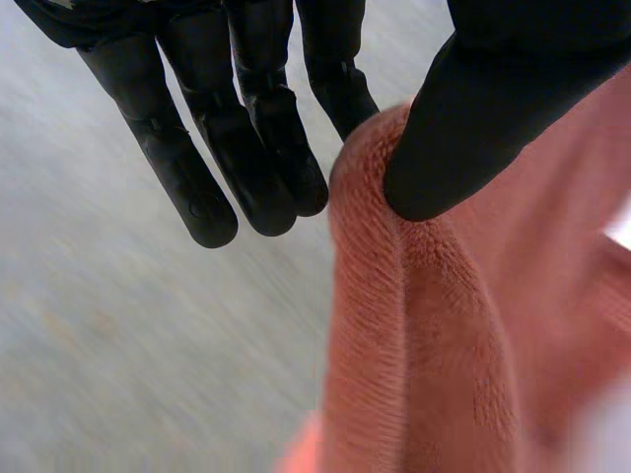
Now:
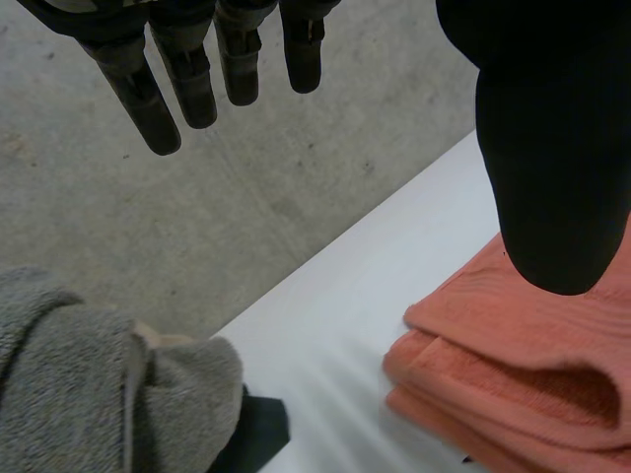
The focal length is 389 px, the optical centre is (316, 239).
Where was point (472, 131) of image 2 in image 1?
hidden
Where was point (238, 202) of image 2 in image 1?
[303, 344]
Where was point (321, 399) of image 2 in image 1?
out of view
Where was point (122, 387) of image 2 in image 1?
out of view
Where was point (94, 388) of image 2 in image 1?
out of view
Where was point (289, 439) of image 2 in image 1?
out of view
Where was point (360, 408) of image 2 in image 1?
out of view
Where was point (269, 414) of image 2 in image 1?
out of view
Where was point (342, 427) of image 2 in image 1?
out of view
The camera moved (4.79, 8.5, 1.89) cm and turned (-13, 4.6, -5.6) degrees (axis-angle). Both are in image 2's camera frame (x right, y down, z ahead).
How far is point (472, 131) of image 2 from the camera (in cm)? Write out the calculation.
Same point in image 1: hidden, so can't triangulate
Estimated depth ≈ 82.7 cm
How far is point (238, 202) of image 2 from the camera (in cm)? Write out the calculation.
Same point in image 1: (303, 344)
Lens distortion: small
Corrected for the turn = (303, 344) rotated by (13, -4.6, 5.6) degrees = (267, 251)
Parallax in y = 251 - 202 = 49 px
Pixels from centre = 251 - 239 = 12 px
Depth = (focal length · move down - pixels from centre · move ahead) / parallax = (389 · 8.5 - 12 · 1.89) / 49 = (3306.5 - 22.68) / 49 = 3283.82 / 49 = 67.0 cm
